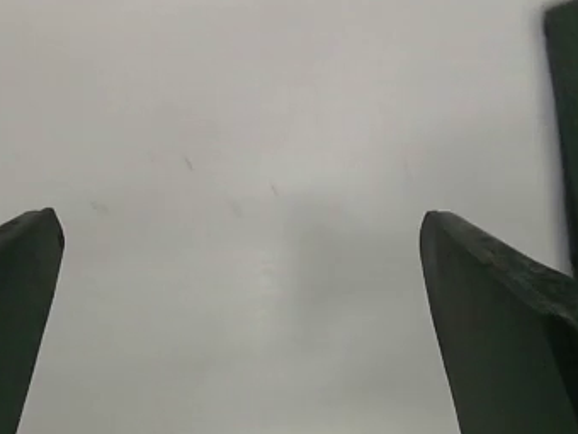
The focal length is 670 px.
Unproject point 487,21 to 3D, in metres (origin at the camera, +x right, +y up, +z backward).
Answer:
(0.081, 0.080, -0.269)

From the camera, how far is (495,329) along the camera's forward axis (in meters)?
0.107

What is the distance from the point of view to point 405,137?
0.273m

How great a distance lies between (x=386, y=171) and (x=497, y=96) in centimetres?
5.3

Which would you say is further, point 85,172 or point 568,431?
point 85,172

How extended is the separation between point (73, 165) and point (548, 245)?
0.208m

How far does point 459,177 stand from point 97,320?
16.9cm

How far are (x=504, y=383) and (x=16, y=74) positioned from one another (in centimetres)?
28.5

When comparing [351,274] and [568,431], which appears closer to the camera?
[568,431]

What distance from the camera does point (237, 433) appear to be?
0.284m

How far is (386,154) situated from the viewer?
274mm

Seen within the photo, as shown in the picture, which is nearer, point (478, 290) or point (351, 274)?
point (478, 290)

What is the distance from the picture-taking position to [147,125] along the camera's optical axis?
0.298m

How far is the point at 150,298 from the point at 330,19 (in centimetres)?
14.5

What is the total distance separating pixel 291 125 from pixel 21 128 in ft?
0.438

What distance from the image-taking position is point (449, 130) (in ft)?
0.884

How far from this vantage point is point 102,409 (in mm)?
298

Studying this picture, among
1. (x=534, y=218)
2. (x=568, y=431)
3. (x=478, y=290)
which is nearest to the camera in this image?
(x=568, y=431)

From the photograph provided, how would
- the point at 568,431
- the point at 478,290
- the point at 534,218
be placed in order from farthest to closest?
the point at 534,218 → the point at 478,290 → the point at 568,431

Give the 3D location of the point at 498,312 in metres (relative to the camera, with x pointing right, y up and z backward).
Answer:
(0.032, -0.014, -0.105)

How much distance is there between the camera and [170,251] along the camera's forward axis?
0.963ft

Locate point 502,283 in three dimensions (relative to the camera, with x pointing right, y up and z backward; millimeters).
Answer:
(32, -10, -103)

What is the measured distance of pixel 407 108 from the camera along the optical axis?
0.274 meters
